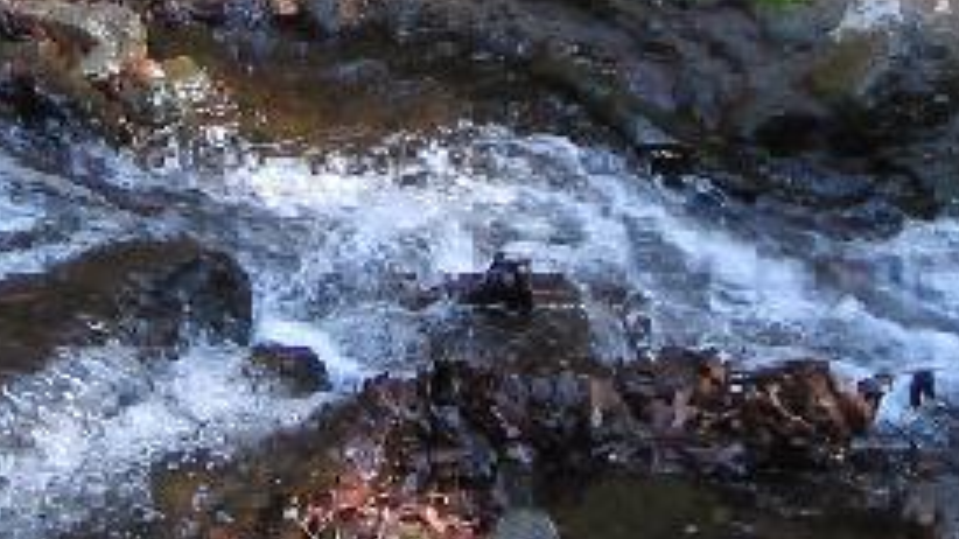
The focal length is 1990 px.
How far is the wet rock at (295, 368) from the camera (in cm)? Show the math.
Endpoints: (250, 362), (328, 374)
Actual size ≈ 28.3 cm
Apparent size = √((328 − 250)² + (374 − 362)²) = 79 px
Distance from the camera = focal length × actual size ÷ apparent size = 1990 × 28.3 ÷ 79 = 712.9 cm
